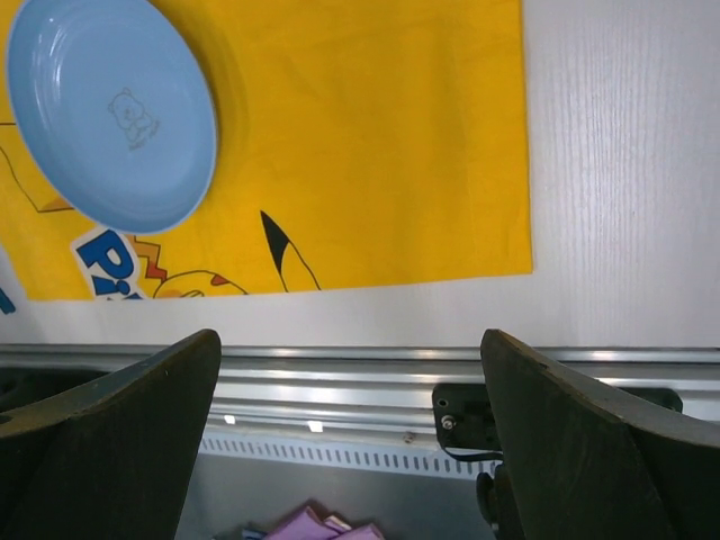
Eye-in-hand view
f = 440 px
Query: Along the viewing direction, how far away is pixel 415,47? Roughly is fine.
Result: about 30 centimeters
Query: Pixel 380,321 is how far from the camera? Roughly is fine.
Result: about 40 centimeters
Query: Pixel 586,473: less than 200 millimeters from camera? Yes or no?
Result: yes
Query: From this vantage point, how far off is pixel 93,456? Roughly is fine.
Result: about 8 centimeters
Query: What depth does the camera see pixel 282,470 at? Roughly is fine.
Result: about 52 centimeters
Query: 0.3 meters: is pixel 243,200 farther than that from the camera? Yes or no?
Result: yes
